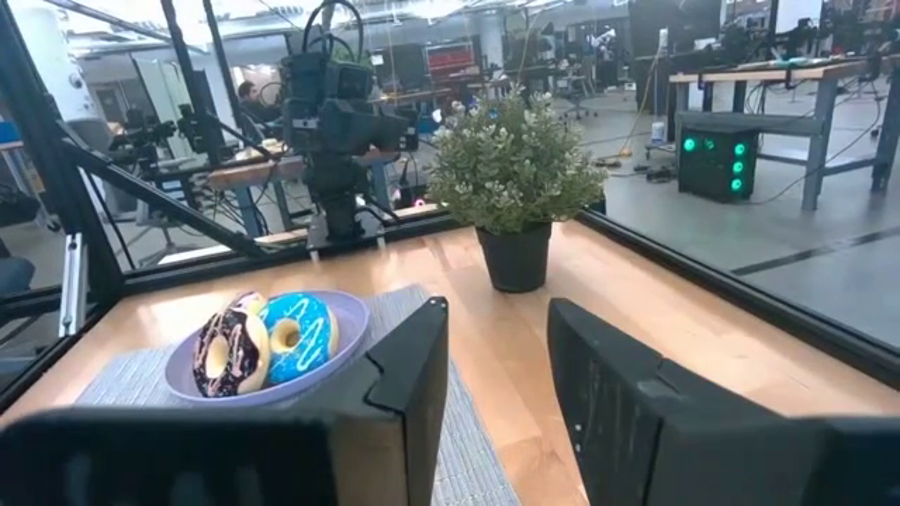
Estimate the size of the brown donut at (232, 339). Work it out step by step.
Actual size ≈ 7.1 cm
Edge pixels: (231, 309), (231, 395)
Apparent size = 395 - 309 = 86 px
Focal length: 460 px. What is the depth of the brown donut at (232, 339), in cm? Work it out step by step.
Distance from the camera = focal length · actual size / apparent size = 460 · 7.1 / 86 = 38.0 cm
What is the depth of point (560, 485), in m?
0.281
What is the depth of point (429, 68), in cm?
415.7
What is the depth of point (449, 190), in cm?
46.9
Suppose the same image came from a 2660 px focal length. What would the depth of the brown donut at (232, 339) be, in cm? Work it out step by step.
Distance from the camera = focal length · actual size / apparent size = 2660 · 7.1 / 86 = 219.6 cm
